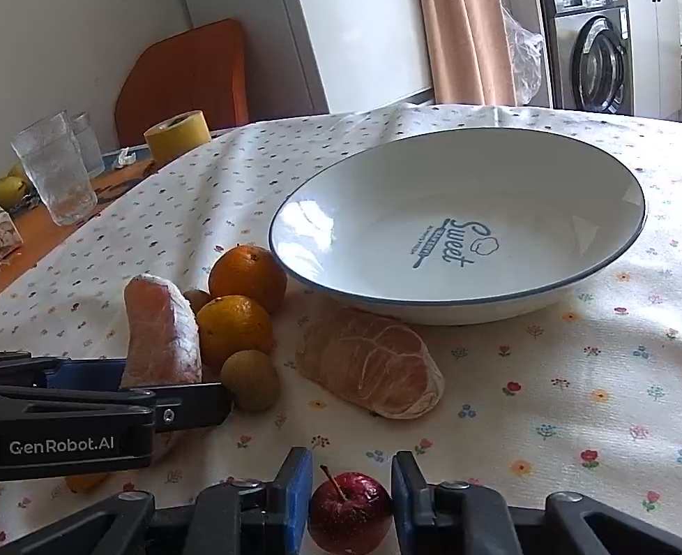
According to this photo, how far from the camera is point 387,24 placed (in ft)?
3.620

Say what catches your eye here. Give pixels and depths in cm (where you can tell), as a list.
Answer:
- yellow tape roll (176, 134): 59.9 cm
- stem (330, 482)
- segment (162, 333): 22.4 cm
- ribbed clear glass tumbler (54, 169)

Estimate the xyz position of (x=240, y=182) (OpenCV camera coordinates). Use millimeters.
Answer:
(-91, -88, 467)

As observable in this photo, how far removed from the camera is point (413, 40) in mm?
1160

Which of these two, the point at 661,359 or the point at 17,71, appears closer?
the point at 661,359

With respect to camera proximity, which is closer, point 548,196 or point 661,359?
point 661,359

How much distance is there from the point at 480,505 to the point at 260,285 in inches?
7.90

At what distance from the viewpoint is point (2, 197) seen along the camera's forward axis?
739 mm

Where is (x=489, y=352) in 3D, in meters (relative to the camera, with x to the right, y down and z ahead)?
(0.065, 0.032, 0.222)

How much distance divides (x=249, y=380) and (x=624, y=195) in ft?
0.695

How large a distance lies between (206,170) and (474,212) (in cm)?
32.3

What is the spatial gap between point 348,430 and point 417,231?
0.490 feet

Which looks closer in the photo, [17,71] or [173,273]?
[173,273]

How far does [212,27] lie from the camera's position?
1.169m

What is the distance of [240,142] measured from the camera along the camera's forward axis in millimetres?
579

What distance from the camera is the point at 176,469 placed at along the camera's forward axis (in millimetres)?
206

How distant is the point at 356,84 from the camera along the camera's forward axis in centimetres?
110.6

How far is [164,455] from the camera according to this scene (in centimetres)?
21.3
